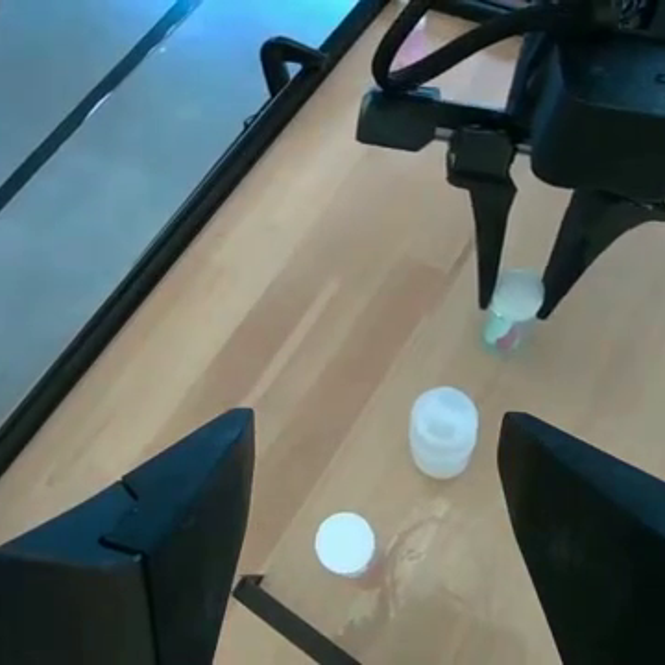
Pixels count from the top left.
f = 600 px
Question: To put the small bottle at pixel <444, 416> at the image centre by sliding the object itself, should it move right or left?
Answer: left

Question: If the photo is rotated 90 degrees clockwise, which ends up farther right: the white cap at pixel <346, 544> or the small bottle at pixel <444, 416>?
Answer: the small bottle

